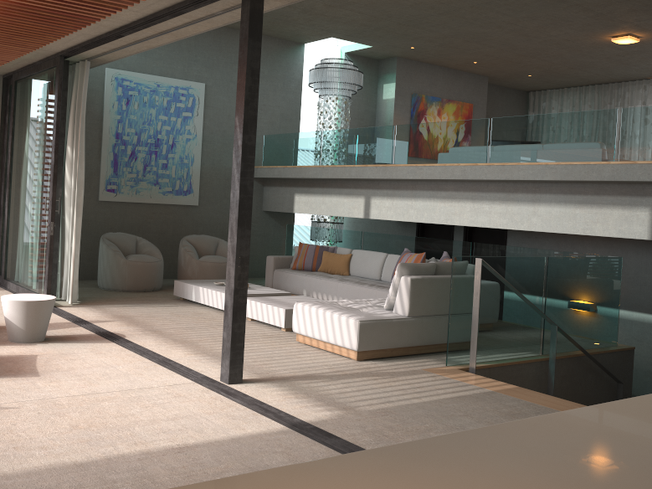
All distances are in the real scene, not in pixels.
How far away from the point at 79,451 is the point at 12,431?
53 cm

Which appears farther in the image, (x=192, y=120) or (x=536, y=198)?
(x=192, y=120)

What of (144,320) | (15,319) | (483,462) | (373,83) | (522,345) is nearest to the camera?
(483,462)

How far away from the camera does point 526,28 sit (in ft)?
37.8

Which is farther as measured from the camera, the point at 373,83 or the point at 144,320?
the point at 373,83

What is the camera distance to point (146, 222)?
11.8 m

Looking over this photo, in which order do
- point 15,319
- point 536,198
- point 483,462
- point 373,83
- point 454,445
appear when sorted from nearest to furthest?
point 483,462 < point 454,445 < point 15,319 < point 536,198 < point 373,83

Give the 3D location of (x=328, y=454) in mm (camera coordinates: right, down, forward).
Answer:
(12, 1165, 4185)

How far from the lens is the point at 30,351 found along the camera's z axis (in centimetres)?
625

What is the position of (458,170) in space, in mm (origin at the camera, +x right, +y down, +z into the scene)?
(1629, -917, 9155)

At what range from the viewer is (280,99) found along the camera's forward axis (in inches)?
520

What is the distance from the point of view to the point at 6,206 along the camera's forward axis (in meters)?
9.95

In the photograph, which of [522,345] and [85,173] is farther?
[85,173]

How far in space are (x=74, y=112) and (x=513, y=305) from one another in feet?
18.4

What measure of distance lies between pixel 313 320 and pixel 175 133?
6.02 meters

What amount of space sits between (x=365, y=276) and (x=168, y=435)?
6.08 meters

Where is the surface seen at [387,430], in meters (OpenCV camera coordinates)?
(0.37, 1.14, 4.63)

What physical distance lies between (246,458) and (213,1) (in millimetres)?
3492

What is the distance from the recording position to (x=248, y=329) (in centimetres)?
787

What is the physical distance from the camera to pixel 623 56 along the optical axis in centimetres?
1319

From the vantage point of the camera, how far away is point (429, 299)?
7.04m

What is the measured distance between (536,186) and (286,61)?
617 centimetres

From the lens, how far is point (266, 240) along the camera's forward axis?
13.3m
